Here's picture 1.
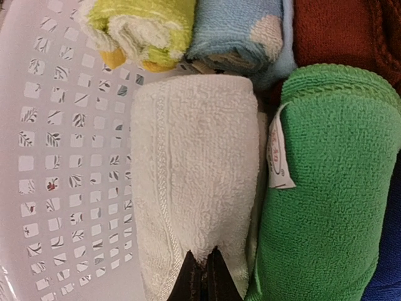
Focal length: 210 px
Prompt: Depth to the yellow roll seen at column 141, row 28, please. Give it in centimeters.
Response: 8.1 cm

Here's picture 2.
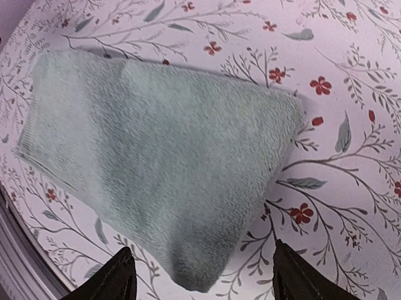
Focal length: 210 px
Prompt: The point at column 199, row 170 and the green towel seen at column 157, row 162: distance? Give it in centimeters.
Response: 3.1 cm

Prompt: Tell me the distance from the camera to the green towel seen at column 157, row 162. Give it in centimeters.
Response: 14.3 cm

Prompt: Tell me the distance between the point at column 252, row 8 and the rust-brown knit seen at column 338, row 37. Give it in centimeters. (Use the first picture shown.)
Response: 4.0 cm

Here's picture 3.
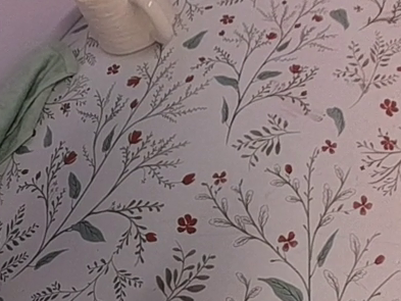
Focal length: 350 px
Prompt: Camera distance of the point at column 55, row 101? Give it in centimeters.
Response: 39.0 cm

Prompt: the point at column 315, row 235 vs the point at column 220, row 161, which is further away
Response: The point at column 220, row 161

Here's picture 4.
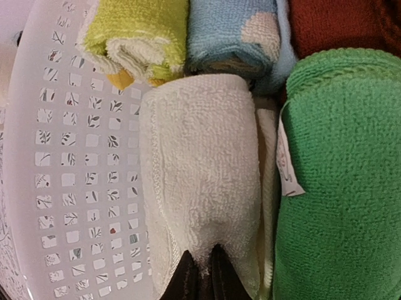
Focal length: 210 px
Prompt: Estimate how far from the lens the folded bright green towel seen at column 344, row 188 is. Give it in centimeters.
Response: 5.0 cm

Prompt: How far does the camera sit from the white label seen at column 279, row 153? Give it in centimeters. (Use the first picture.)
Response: 8.1 cm

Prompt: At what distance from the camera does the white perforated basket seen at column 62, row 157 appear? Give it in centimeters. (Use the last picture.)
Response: 9.0 cm

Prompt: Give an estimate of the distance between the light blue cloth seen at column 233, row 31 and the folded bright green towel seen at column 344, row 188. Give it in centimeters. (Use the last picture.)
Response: 7.0 cm

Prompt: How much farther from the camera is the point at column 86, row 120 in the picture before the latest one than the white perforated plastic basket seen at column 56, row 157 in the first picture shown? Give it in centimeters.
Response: 27.4 cm

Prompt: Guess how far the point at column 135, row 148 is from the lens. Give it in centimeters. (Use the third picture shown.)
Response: 31.9 cm

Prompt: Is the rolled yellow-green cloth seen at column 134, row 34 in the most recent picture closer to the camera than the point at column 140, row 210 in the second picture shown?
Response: Yes

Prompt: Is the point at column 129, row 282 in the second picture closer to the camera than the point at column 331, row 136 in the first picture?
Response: No

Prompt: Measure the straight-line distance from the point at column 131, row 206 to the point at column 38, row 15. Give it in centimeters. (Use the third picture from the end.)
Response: 41.0 cm

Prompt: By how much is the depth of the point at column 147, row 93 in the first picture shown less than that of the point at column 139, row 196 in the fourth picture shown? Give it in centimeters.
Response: 4.2 cm

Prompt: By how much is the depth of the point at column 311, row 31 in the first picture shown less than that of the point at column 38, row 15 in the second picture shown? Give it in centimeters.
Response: 18.7 cm

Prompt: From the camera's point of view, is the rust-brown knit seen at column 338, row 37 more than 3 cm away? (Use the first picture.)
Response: Yes

